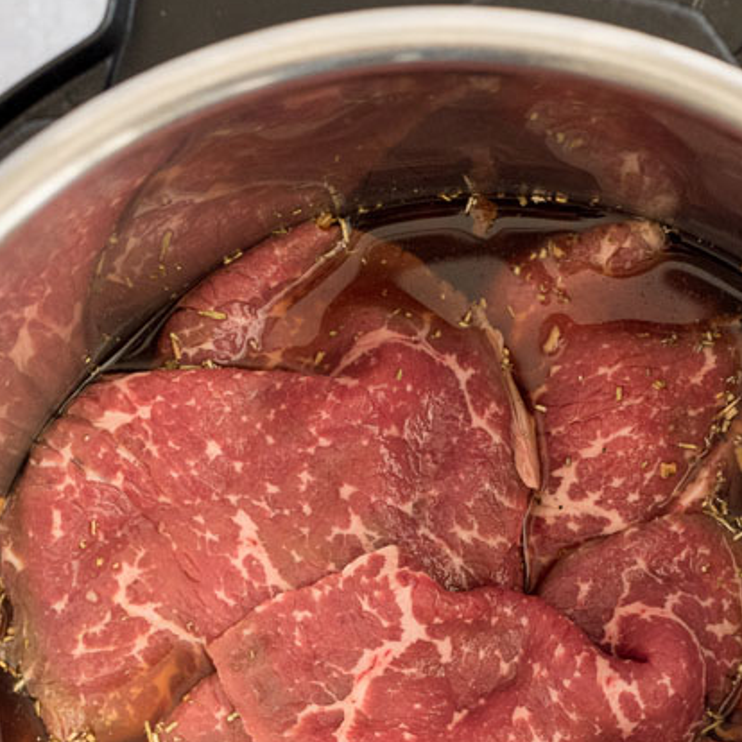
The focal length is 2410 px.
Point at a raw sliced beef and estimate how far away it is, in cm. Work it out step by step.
Position in the image: (244, 508)
Opposite edges: (11, 603), (506, 405)
Span in the image = √((506 - 11)² + (603 - 405)²) = 533 px
True span ≈ 11.1 cm
Depth = focal length · true span / span in the image = 2410 · 11.1 / 533 = 50.2 cm
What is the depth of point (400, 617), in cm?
50.0
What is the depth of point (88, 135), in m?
0.42
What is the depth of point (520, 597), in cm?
50.7
